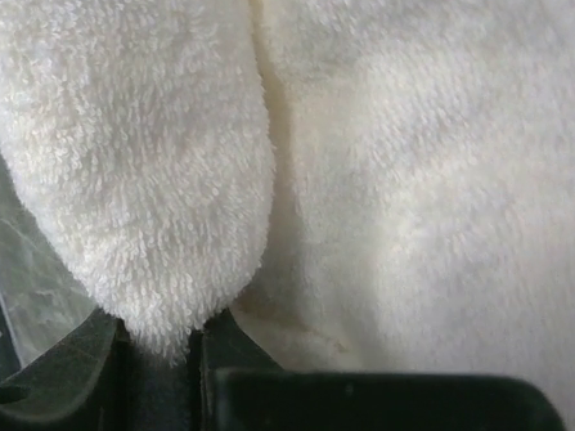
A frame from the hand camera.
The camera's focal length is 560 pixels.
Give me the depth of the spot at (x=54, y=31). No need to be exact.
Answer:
4 inches
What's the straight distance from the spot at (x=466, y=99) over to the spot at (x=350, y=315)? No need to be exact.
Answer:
2 inches
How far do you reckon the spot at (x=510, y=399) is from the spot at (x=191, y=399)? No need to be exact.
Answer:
3 inches
